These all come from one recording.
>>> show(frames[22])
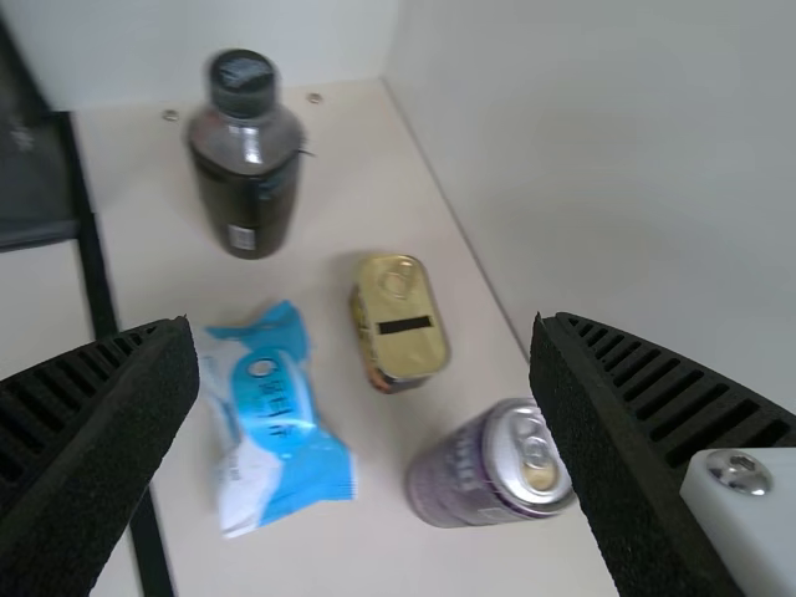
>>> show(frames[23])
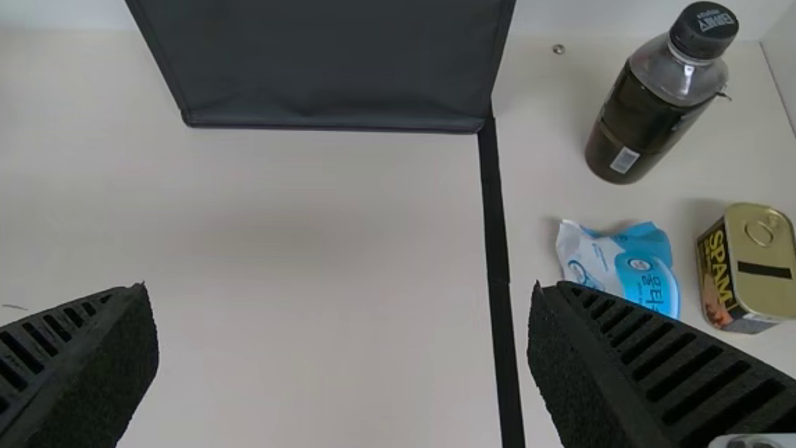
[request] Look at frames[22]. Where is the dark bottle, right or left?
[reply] Left
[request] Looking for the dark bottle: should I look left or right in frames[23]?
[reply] Right
